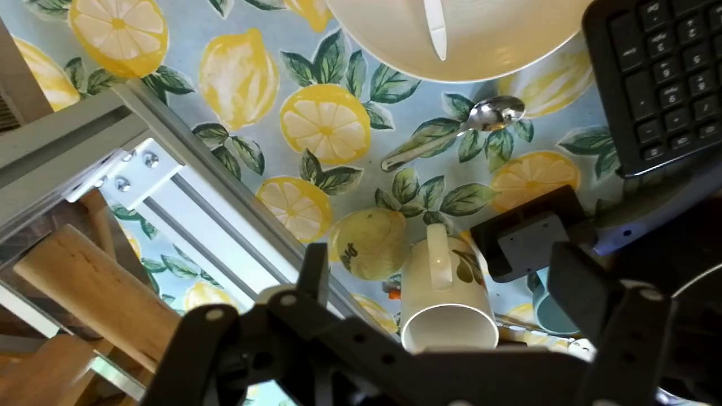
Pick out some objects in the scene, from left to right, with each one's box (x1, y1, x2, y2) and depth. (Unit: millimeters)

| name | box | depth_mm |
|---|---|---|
| aluminum frame | [0, 80, 378, 337] | 305 |
| cream plate | [327, 0, 591, 82] | 303 |
| metal spoon | [381, 96, 526, 172] | 324 |
| white mug | [400, 224, 499, 353] | 390 |
| white plastic knife | [424, 0, 447, 61] | 299 |
| black keyboard | [583, 0, 722, 178] | 280 |

